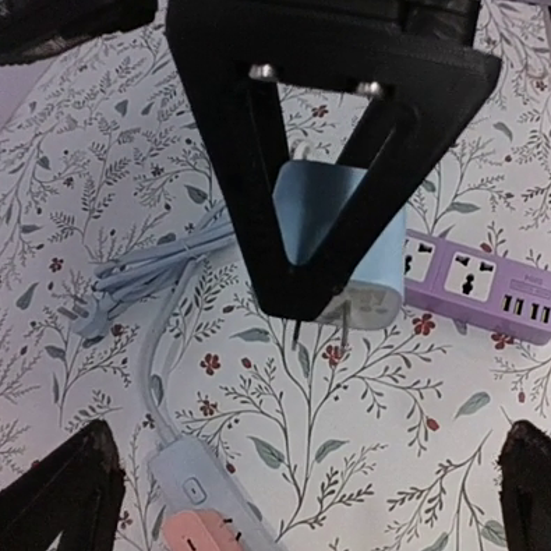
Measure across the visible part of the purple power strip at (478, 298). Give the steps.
Physical size ≈ 5.3 cm
Opposite edges: (471, 323), (491, 256)
Size in the image = √((491 − 471)² + (323 − 256)²) = 70 px
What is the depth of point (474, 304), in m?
0.324
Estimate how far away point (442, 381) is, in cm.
32.6
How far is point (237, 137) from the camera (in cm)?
9.9
